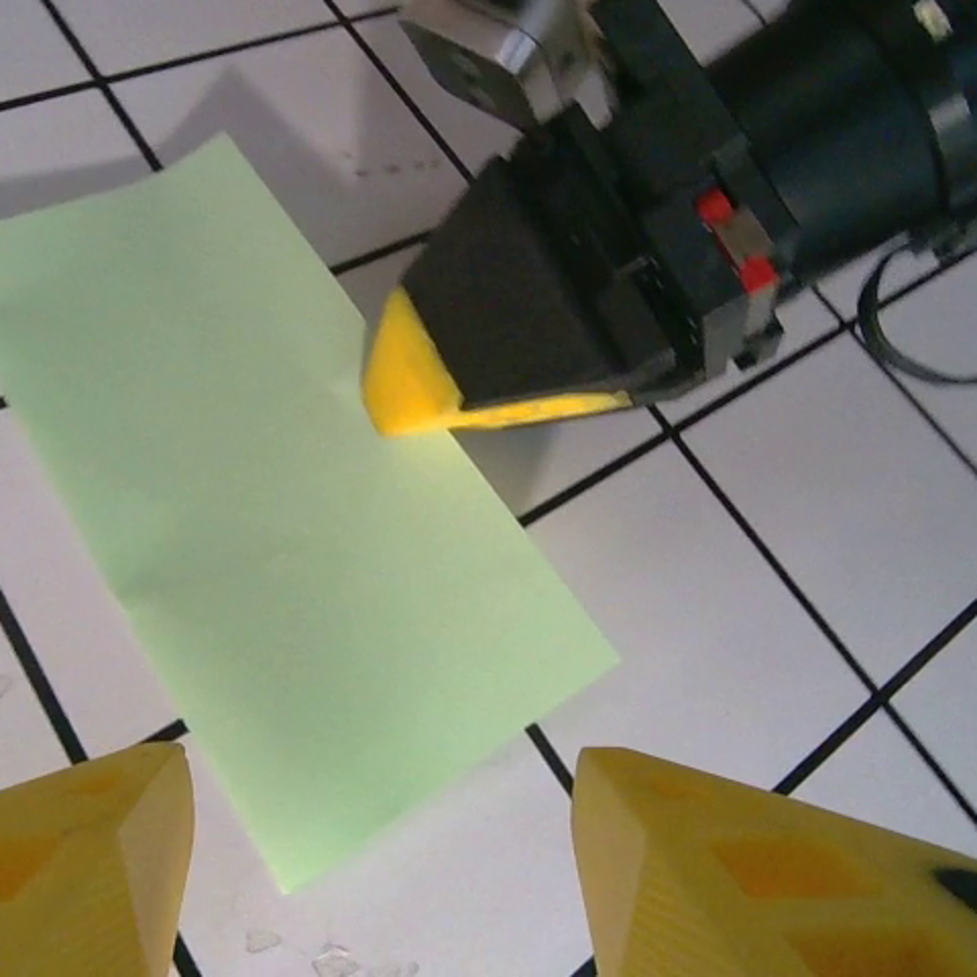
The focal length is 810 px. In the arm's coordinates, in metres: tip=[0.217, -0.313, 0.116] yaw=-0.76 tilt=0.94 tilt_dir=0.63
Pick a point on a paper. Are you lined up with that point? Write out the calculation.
Paper: pixel (347, 615)
Going straight down, the gripper lands at: (265, 835)
Gap right in the image ≈ 0.019 m
Gap up in the image ≈ 0.054 m
Image right, in the arm's axes = (cos(yaw), sin(yaw)) = (cos(-0.76), sin(-0.76)) = (0.725, -0.689)
Image up, in the arm's axes = (-sin(yaw), cos(yaw)) = (0.689, 0.725)
Move = gap right × image right + gap up × image up = 0.019 × (0.725, -0.689) + 0.054 × (0.689, 0.725) = (0.051, 0.026) m
Target = tip + move = (0.217, -0.313) + (0.051, 0.026) = (0.268, -0.287) m
Distance to move = √(0.051² + 0.026²) = 0.057 m
Lined up (within 0.02 m)? 0.057 ≥ 0.02, so no
